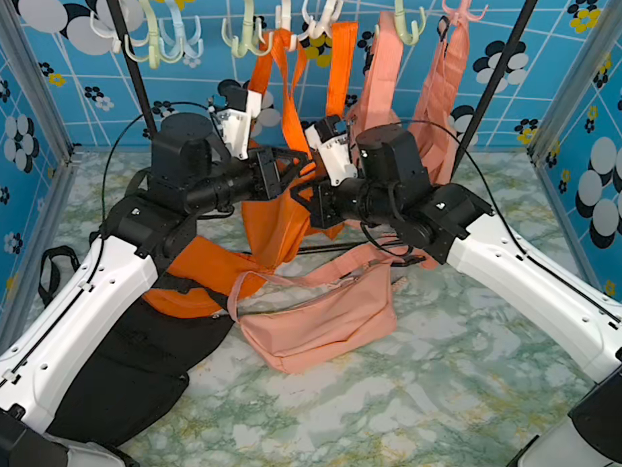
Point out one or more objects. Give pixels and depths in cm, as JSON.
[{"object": "pink bag right large", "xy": [376, 109], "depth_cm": 78.5}, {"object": "black bag", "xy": [148, 359], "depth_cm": 88.0}, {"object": "pink bag", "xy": [291, 336], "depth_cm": 87.6}, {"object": "pink hook", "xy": [467, 13], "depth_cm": 74.8}, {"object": "pink bag", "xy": [437, 107], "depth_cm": 87.2}]
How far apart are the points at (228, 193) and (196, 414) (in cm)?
45.2
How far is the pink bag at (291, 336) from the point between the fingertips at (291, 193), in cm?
27.7
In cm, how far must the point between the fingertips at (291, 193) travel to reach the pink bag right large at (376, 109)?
19.2
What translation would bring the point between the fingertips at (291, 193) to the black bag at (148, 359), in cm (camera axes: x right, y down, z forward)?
-24.8, 29.5, 11.9
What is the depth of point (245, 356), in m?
0.90
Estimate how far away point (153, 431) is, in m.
0.83
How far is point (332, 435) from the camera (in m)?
0.82
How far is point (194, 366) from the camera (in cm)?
89.2
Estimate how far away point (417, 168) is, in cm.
58.1
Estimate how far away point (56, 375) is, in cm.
43.2
